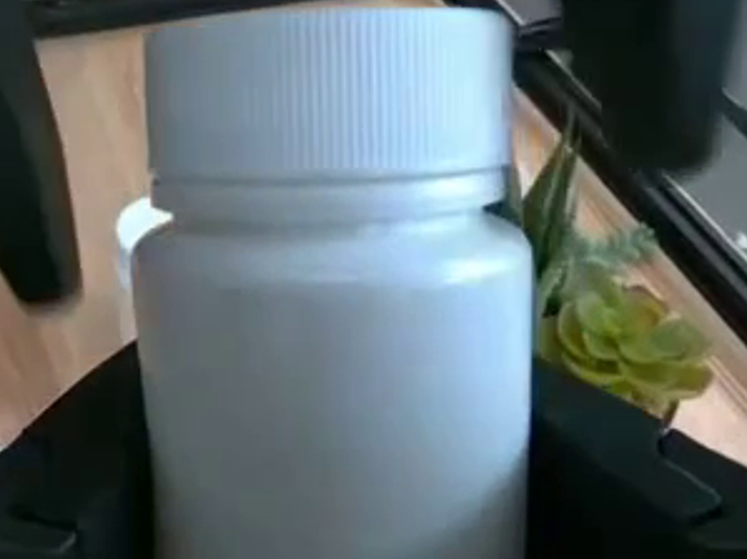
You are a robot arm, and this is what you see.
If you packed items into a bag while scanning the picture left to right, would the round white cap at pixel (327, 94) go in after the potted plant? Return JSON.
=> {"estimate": "no"}
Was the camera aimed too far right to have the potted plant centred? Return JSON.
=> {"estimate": "no"}
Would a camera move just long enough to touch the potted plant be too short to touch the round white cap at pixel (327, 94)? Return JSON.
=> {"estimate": "no"}
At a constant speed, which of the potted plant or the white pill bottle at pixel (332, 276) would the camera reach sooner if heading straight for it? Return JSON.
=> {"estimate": "the white pill bottle"}
